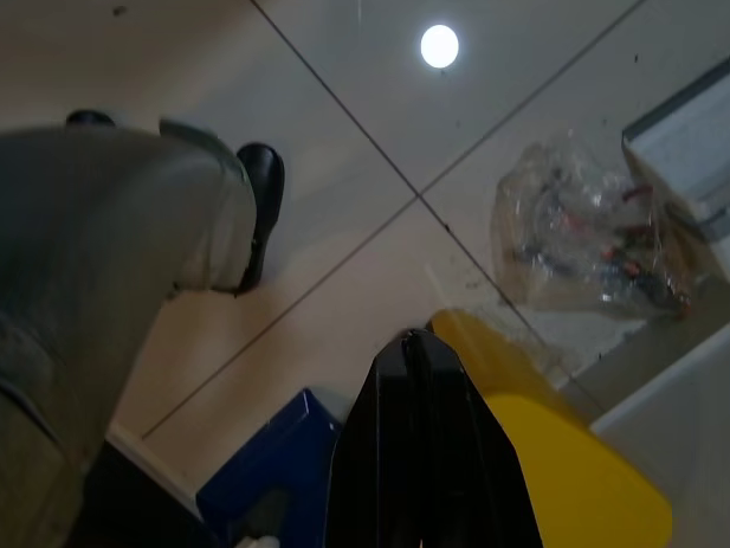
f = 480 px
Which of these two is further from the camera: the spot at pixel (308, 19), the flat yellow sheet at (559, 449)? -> the spot at pixel (308, 19)
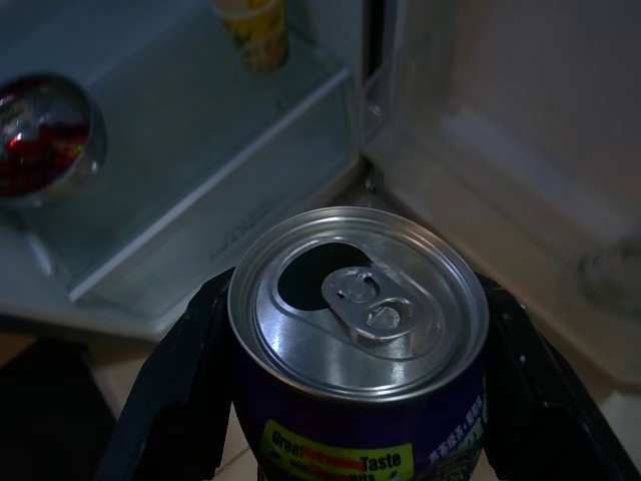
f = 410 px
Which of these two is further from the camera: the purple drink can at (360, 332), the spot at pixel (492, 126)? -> the spot at pixel (492, 126)
